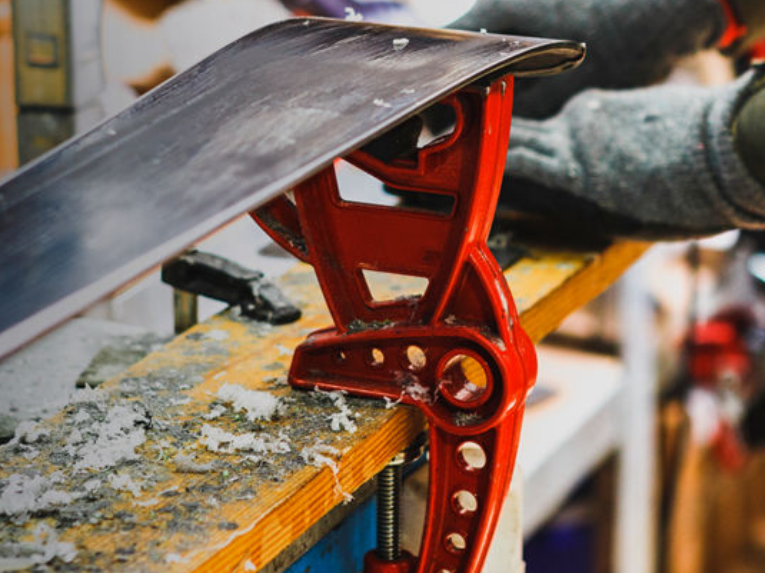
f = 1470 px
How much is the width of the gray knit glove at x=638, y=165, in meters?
0.090 meters
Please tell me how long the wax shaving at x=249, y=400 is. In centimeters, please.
3.0 centimeters
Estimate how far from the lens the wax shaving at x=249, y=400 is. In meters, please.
0.723 meters
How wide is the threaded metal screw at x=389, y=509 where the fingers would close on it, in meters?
0.011 meters
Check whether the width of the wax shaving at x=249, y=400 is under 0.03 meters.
yes
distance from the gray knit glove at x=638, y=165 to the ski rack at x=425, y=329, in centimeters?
23.5 centimeters
